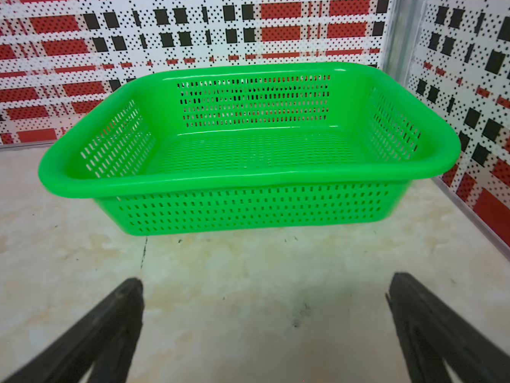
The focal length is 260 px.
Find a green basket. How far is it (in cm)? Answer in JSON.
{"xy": [230, 147], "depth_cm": 41.4}
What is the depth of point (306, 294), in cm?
22.6
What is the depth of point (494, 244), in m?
0.258
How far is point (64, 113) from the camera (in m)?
0.484
